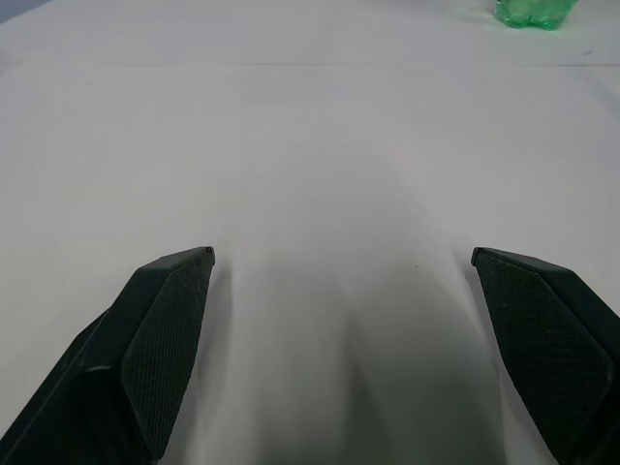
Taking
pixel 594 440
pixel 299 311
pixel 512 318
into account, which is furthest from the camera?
pixel 299 311

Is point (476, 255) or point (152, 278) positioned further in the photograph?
point (476, 255)

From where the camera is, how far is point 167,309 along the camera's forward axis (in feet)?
0.233

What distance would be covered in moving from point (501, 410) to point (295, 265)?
6.5cm

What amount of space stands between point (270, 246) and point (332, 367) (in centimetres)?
4.4

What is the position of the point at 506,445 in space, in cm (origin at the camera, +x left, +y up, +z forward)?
(-4.3, -4.6, 8.2)

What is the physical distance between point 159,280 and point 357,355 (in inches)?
2.09

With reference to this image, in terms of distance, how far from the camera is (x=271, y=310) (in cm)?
10.7

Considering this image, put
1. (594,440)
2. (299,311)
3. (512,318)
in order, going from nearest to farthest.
(594,440)
(512,318)
(299,311)

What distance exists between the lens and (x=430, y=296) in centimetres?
11.1

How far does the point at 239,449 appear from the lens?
8.3cm

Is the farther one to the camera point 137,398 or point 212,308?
point 212,308

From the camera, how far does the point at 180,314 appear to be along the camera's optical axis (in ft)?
0.256

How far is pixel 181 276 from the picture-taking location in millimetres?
79

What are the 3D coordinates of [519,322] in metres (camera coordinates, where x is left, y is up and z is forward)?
(-0.044, -0.018, 0.079)

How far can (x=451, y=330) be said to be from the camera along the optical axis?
0.103 metres

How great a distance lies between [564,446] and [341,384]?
0.046m

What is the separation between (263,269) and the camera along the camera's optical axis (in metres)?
0.117

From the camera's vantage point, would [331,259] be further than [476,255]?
Yes

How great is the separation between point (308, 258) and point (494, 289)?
0.054m

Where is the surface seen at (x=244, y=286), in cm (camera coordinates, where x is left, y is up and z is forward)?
(1.9, -1.5, 11.2)

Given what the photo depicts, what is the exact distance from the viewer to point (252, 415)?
8.8cm
